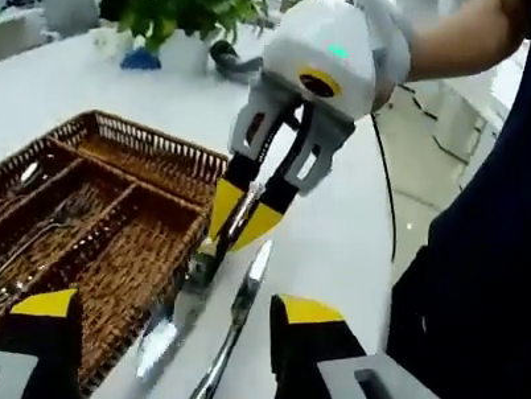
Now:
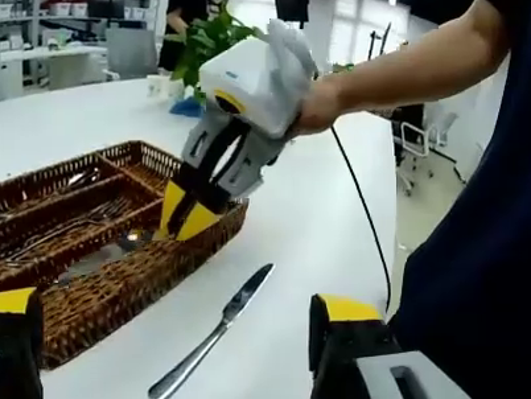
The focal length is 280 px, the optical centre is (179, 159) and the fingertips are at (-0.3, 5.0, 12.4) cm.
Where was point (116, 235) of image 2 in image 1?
[92, 241]
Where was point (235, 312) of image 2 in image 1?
[246, 309]
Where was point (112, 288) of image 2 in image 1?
[105, 310]
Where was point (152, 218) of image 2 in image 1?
[130, 208]
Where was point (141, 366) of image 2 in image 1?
[159, 396]
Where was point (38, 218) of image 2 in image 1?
[1, 234]
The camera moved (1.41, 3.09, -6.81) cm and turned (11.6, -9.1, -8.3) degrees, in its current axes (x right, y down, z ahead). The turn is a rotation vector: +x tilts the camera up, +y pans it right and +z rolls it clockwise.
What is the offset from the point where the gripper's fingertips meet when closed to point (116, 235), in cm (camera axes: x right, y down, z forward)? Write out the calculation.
In image 1: (92, 241)
Lens distortion: small
With the camera's turn undone = (92, 241) rotated by (-11.6, 9.1, 8.3) degrees = (119, 291)
Shift in y = 291 − 235 = 56 px
Pixels from centre = 291 − 159 = 132 px
Depth = (focal length × move down − pixels from centre × move ahead) / shift = (280 × 3.09 − 132 × (-6.81)) / 56 = (865.2 − (-898.92)) / 56 = 1764.12 / 56 = 31.5 cm
Right of the camera ≈ -7.4 cm
Down from the camera ≈ 8.9 cm
Offset = (right, down, depth) − fingertips = (-7.4, 8.9, 31.5) − (-0.3, 5.0, 12.4) = (-7.1, 3.9, 19.1) cm
Between the fingers? no
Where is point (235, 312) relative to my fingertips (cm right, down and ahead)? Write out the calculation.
In image 1: (246, 309)
Lens distortion: large, but it has little effect on this depth
With the camera's turn undone = (246, 309) rotated by (-11.6, 9.1, 8.3) degrees = (278, 417)
Shift in y = 417 − 312 = 105 px
Pixels from centre = 417 − 159 = 258 px
Depth = (focal length × move down − pixels from centre × move ahead) / shift = (280 × 3.09 − 258 × (-6.81)) / 105 = (865.2 − (-1756.98)) / 105 = 2622.18 / 105 = 25.0 cm
Right of the camera ≈ 5.7 cm
Down from the camera ≈ 15.5 cm
Offset = (right, down, depth) − fingertips = (5.7, 15.5, 25.0) − (-0.3, 5.0, 12.4) = (6.0, 10.5, 12.6) cm
Between the fingers? no
